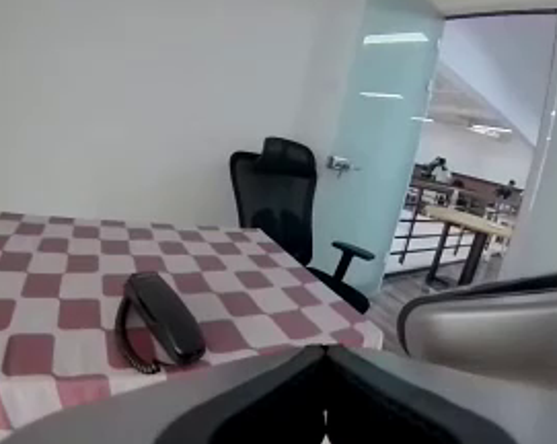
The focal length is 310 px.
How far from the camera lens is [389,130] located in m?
1.98

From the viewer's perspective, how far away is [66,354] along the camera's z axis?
36.2 cm

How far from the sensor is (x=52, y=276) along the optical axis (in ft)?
1.71

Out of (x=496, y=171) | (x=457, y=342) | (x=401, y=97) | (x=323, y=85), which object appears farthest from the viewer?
(x=496, y=171)

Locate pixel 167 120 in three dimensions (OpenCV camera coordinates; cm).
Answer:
(-50.3, -44.5, 132.3)

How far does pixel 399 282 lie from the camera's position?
2869mm

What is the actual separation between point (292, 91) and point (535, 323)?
1.67 metres

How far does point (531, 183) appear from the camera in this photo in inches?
58.60

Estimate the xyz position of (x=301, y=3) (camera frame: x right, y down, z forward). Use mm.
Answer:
(92, -1149, 1402)

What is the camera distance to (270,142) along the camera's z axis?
1435 millimetres

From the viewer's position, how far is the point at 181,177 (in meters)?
1.44

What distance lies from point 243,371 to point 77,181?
1.41m

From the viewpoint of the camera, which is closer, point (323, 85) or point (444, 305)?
point (444, 305)

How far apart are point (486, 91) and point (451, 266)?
6.506 ft

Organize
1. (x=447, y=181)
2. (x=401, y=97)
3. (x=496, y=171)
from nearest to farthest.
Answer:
(x=401, y=97) < (x=496, y=171) < (x=447, y=181)

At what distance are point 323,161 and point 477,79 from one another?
5.373 ft

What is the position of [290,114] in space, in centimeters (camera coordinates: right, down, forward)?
(5.9, -58.3, 161.3)

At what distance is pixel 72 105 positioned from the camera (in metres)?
1.10

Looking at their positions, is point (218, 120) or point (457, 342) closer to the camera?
point (457, 342)

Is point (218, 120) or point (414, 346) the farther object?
point (218, 120)

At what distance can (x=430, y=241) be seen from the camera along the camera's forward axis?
3.21m

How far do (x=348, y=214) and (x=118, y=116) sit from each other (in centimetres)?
144.5
